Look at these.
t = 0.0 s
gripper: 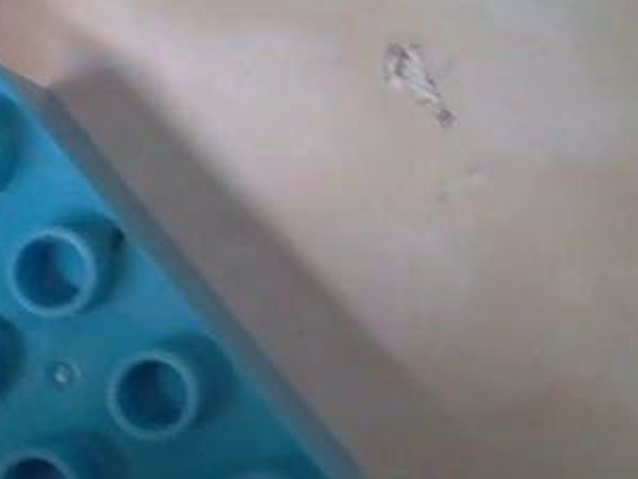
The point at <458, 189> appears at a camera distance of 10.5 cm.
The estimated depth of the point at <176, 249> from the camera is 10.5 cm.
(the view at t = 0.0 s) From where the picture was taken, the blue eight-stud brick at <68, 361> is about 8.9 cm away.
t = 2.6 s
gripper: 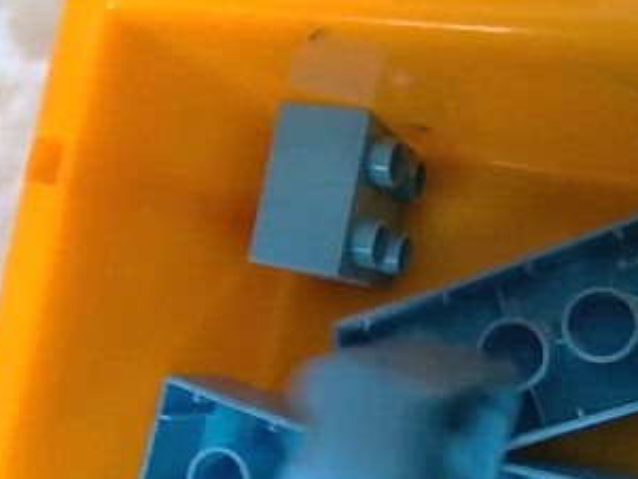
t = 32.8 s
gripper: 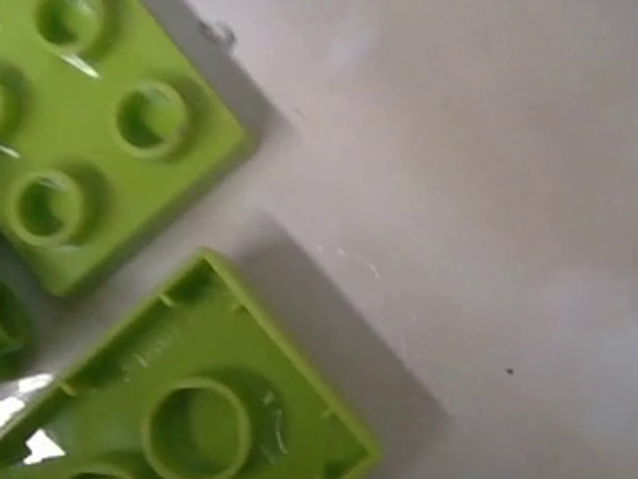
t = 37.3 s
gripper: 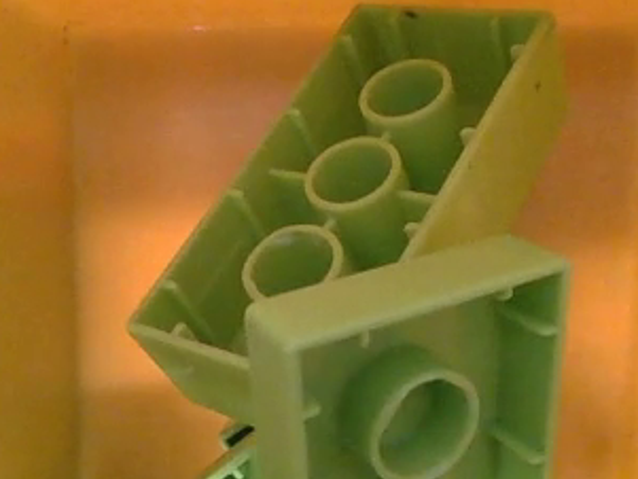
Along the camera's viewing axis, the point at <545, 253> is 9.0 cm out.
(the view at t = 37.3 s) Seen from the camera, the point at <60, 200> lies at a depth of 14.5 cm.
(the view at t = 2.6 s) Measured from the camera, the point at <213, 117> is 15.7 cm away.
